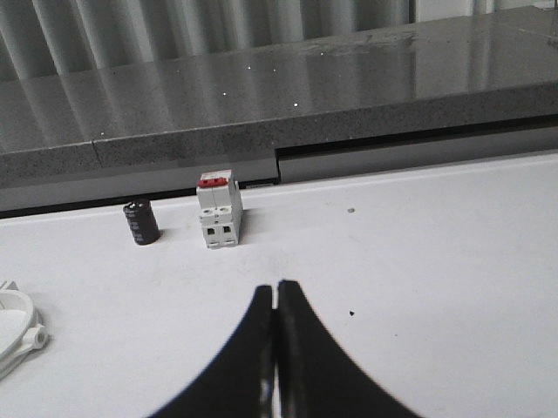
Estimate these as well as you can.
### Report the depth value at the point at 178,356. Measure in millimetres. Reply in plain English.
The depth is 347 millimetres.

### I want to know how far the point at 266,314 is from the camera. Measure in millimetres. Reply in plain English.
About 93 millimetres.

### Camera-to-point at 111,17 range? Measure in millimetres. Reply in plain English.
That's 1004 millimetres.

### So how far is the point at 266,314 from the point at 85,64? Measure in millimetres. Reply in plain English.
I get 1132 millimetres.

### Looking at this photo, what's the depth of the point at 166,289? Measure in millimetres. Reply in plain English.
I'd say 425 millimetres.

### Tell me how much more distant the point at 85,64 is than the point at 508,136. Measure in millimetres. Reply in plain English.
Roughly 506 millimetres.

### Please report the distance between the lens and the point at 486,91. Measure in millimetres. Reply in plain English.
It's about 506 millimetres away.

